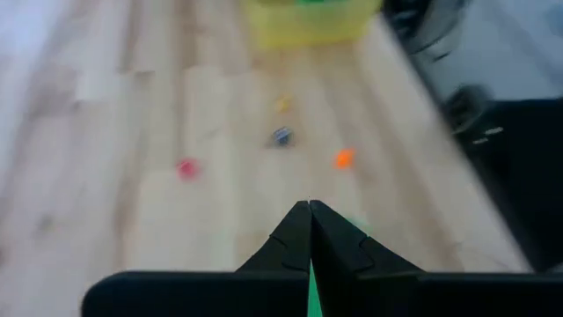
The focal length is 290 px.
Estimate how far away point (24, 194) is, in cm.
27.7
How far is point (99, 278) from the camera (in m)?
0.243
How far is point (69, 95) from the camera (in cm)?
34.5
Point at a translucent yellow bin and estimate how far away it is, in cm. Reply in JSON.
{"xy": [297, 22], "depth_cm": 39.2}
